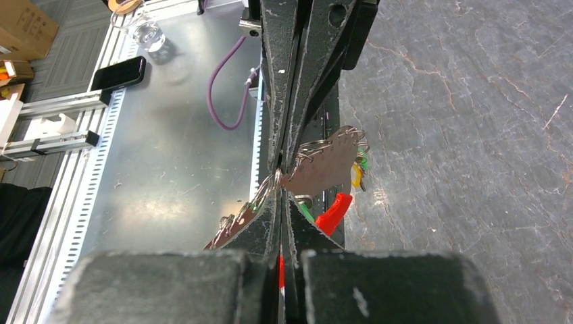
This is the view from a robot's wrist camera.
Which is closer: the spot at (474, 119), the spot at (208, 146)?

The spot at (474, 119)

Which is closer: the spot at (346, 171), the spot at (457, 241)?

The spot at (346, 171)

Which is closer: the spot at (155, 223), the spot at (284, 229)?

The spot at (284, 229)

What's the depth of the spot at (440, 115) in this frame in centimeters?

Approximately 46 centimetres

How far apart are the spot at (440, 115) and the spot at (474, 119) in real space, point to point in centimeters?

Approximately 5 centimetres

